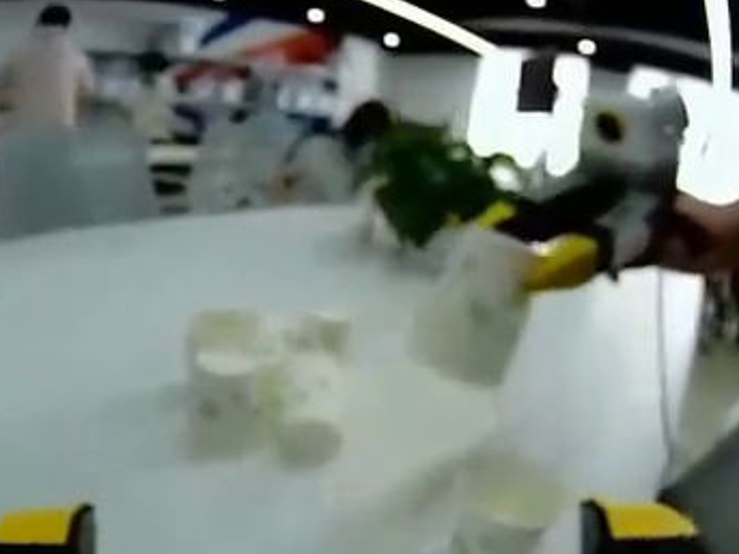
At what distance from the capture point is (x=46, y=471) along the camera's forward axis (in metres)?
0.28

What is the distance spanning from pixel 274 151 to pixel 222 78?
3170 mm

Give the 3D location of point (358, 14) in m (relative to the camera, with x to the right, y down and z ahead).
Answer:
(-0.075, -3.705, 5.713)

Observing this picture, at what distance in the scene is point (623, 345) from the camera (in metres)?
0.74

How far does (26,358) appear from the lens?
0.43 m

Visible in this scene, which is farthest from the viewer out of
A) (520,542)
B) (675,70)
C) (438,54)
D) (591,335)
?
(438,54)

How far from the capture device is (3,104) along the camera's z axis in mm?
1663

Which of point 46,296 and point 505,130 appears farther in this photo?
point 505,130

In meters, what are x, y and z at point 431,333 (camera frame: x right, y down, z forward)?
(0.037, 0.032, 0.265)

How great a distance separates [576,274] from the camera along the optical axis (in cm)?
25.4

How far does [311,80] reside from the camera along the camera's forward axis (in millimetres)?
5729

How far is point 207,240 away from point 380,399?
66.5 cm

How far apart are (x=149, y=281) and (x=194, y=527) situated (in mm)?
528

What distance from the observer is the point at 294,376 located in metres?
0.40

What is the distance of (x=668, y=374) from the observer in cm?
64.9

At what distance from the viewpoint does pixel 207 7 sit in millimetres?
4566

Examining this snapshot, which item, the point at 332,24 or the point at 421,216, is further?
the point at 332,24

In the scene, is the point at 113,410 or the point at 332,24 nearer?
the point at 113,410

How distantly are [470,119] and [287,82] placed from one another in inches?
95.66

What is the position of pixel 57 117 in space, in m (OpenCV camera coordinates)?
(-1.565, -0.859, 1.850)

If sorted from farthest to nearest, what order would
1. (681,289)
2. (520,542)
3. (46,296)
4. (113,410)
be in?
(681,289), (46,296), (113,410), (520,542)

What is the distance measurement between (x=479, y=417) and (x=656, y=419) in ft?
0.89

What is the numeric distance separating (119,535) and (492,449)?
13.62 inches
